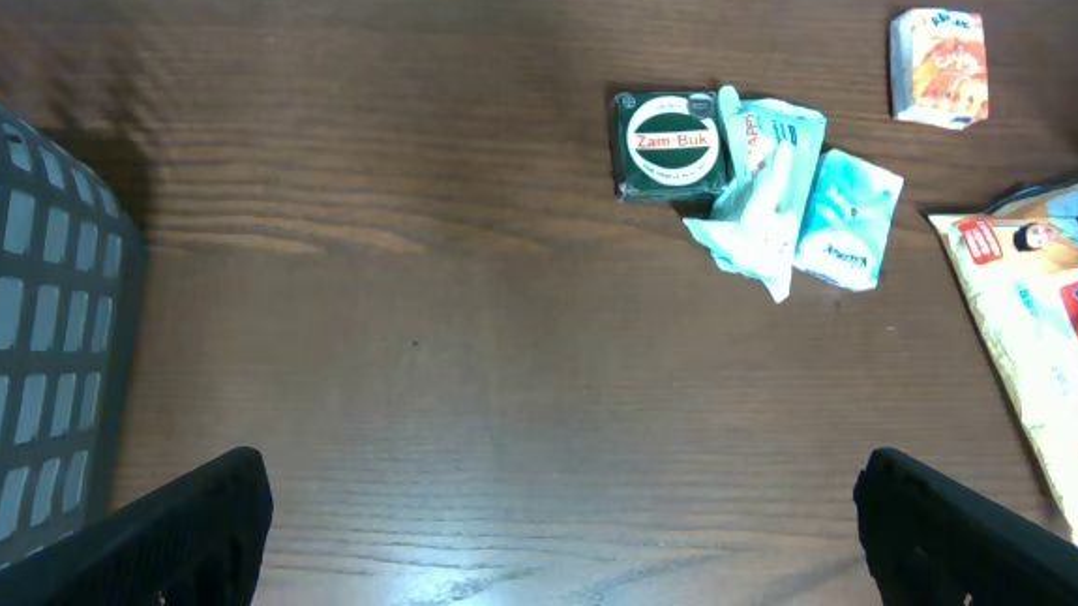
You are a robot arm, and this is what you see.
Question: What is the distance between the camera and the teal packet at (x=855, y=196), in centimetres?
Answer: 36.3 centimetres

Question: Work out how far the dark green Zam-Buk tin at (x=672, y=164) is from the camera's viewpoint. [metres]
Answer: 0.360 metres

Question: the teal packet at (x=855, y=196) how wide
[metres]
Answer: 0.052 metres

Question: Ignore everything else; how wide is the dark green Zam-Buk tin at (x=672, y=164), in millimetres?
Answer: 64 millimetres

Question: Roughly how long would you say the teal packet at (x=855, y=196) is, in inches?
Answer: 3.0 inches

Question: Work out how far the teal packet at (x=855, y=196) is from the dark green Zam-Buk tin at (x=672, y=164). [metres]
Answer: 0.112 metres

